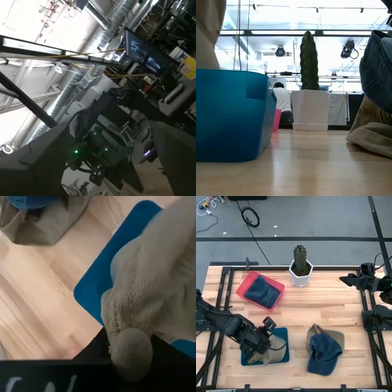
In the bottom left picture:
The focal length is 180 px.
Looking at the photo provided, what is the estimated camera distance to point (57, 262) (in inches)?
14.97

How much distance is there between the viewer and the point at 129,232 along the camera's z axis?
0.906 ft

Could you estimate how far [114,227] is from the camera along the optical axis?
1.072 feet

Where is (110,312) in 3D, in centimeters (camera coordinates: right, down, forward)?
(0.6, 0.9, 8.4)

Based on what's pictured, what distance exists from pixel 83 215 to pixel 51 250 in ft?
0.330

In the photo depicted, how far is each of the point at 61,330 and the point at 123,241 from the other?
0.238 meters

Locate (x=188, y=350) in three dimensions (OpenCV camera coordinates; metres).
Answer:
(0.151, 0.095, 0.286)

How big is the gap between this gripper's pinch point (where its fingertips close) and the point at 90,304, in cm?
19.2

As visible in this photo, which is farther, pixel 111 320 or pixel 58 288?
pixel 58 288

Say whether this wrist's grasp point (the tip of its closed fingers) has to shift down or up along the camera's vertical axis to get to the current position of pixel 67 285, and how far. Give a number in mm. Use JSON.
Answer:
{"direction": "up", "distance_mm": 38}

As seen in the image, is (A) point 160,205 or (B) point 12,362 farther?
(A) point 160,205

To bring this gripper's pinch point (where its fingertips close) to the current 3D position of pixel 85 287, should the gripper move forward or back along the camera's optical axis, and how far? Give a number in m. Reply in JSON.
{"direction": "forward", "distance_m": 0.192}

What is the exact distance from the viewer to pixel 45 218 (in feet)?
1.126

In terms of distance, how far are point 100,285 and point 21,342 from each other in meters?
0.279

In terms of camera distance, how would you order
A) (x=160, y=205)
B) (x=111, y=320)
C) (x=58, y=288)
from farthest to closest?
(x=58, y=288)
(x=160, y=205)
(x=111, y=320)

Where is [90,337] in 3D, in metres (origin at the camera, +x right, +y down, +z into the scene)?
(-0.016, 0.092, 0.374)

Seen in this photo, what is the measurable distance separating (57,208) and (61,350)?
29.9 centimetres

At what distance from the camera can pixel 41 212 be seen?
1.123 feet

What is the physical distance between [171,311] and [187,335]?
0.125ft

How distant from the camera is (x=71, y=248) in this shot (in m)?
0.364

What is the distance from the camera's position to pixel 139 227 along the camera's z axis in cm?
27.5

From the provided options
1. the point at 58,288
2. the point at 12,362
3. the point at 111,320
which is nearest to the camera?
the point at 12,362

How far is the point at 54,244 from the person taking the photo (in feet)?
1.235

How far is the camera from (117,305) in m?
0.083

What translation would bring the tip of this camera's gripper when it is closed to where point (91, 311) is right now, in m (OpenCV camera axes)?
(-0.025, 0.009, 0.185)

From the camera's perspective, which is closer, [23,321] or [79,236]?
[79,236]

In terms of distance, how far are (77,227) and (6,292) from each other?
0.242 meters
